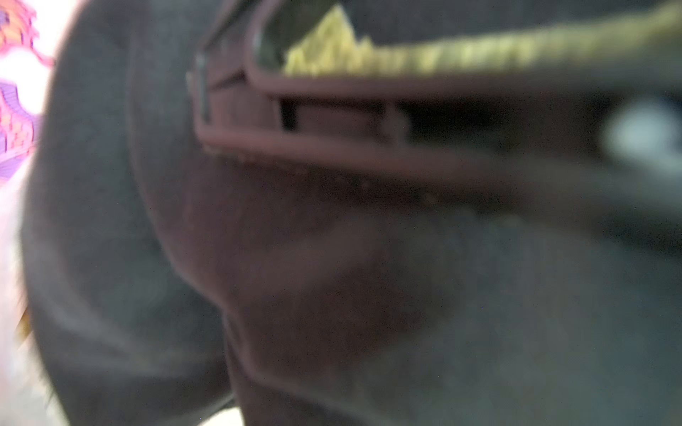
depth to the point at (x=267, y=399) = 6 cm
the point at (x=404, y=378) depth from viewpoint = 5 cm
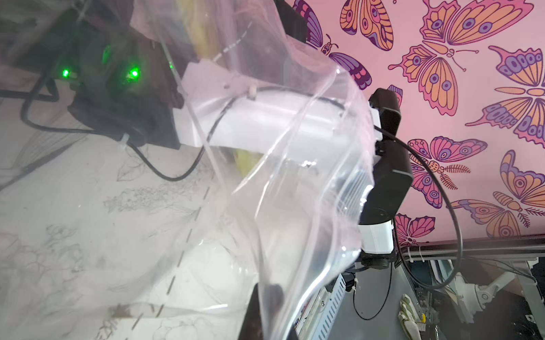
depth to the point at (x=9, y=168) = 22 cm
the point at (x=495, y=26) depth from viewpoint = 49 cm
